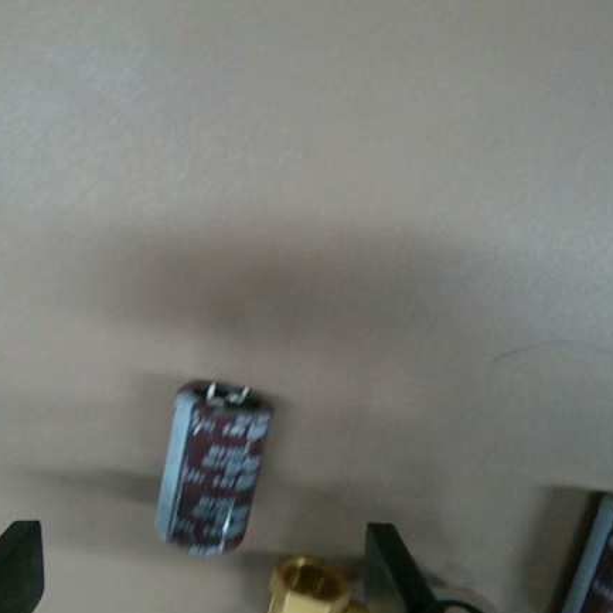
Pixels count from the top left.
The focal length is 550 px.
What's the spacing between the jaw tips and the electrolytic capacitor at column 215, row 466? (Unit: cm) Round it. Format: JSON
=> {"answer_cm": 3}
